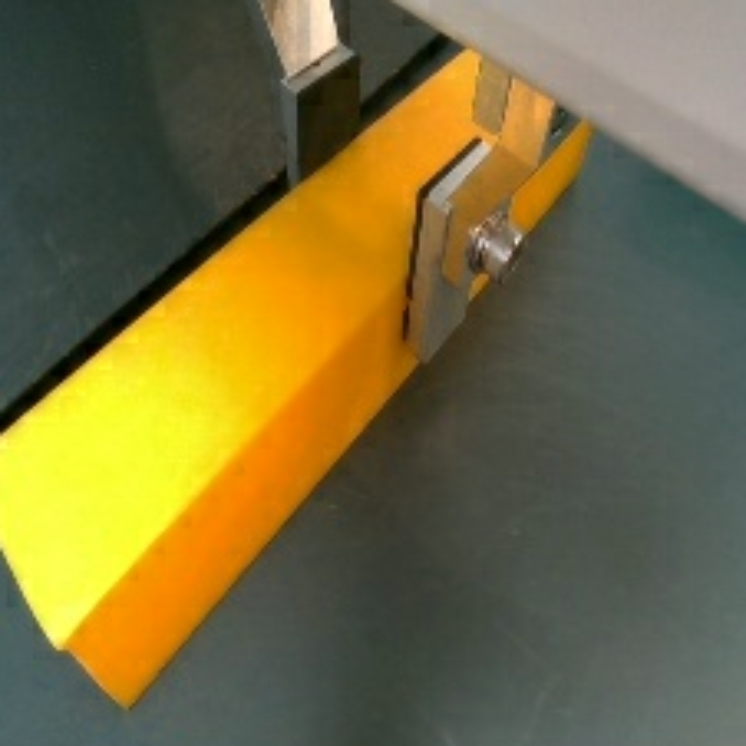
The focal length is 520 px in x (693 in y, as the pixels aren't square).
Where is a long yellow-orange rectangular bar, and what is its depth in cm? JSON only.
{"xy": [130, 496], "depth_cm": 9.4}
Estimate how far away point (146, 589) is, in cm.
9.6
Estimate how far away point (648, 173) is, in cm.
19.7
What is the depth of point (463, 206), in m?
0.105
